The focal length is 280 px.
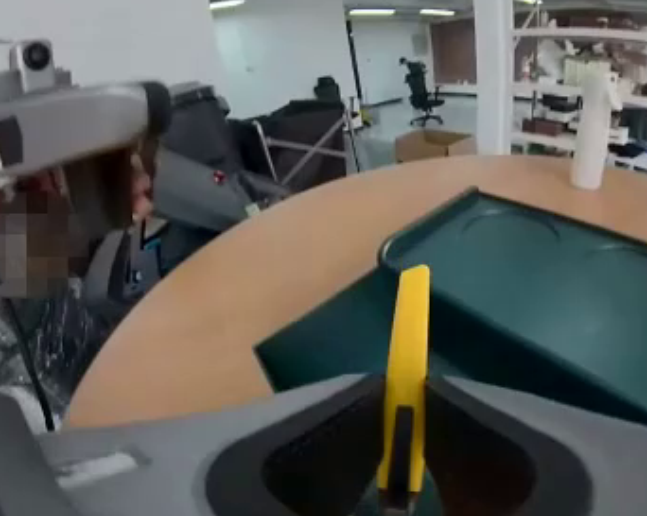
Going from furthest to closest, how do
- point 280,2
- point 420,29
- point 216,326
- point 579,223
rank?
point 420,29
point 280,2
point 216,326
point 579,223

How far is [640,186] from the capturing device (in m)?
0.300

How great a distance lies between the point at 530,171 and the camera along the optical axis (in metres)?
0.431

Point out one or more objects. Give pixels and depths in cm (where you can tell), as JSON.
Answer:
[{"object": "knife", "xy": [409, 354]}, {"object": "box", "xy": [574, 295], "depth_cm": 13.8}]

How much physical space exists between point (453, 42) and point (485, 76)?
4.036 m

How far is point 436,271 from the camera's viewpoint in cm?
19.6

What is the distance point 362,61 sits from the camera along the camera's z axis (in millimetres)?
4867

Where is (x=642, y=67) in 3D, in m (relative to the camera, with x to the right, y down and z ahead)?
(2.237, -1.420, 0.971)

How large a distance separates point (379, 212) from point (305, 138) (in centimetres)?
106.8

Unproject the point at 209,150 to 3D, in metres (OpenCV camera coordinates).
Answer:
(-0.497, -0.439, 1.178)

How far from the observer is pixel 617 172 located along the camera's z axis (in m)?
0.350

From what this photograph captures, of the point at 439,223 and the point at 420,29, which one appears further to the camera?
the point at 420,29

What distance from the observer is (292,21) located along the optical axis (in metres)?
3.833

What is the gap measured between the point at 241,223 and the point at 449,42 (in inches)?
243.38

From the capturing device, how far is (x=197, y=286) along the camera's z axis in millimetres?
398

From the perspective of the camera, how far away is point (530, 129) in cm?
172.1

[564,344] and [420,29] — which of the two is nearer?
[564,344]

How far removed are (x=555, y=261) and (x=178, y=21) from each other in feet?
7.146
